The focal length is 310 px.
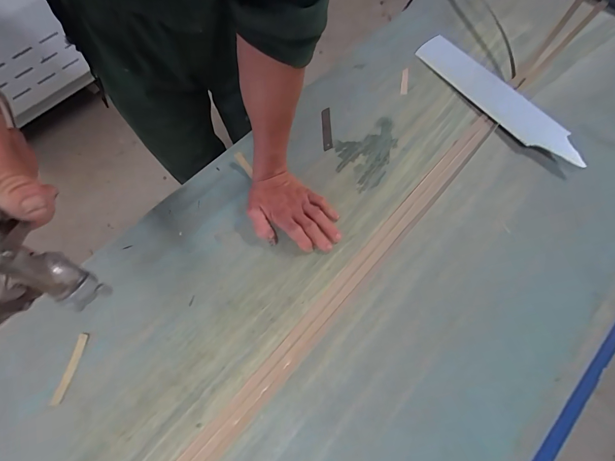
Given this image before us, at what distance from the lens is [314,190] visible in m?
0.564

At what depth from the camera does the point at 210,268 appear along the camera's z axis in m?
0.523

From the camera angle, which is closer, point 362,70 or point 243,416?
point 243,416

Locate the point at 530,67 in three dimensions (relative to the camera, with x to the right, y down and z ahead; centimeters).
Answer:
(46.7, -34.2, 66.1)

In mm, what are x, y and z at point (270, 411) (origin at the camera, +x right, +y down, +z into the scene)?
(-52, 254, 437)

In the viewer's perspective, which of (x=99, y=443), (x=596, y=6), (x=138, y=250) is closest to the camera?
(x=99, y=443)

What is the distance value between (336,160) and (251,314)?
1.049 feet

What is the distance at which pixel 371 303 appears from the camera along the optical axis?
0.493 meters

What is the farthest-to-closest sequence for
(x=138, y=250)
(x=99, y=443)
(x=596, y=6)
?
(x=596, y=6) → (x=138, y=250) → (x=99, y=443)

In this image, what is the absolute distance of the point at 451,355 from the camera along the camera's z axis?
48.1cm

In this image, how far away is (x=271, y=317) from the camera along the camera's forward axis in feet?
1.591

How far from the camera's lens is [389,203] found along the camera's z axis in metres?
0.562

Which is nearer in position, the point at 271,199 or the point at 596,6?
the point at 271,199

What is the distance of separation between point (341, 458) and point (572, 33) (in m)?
0.862

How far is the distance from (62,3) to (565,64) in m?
1.034

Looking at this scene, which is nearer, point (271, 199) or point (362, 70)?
point (271, 199)

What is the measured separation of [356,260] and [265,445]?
0.293m

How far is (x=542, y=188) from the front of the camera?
58.1 centimetres

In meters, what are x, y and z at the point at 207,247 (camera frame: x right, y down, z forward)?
(-0.173, 0.029, 0.535)

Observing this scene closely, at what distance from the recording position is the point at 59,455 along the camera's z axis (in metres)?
0.415

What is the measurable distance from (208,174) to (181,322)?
268 millimetres

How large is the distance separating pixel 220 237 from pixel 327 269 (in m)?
0.193

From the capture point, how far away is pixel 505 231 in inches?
21.33
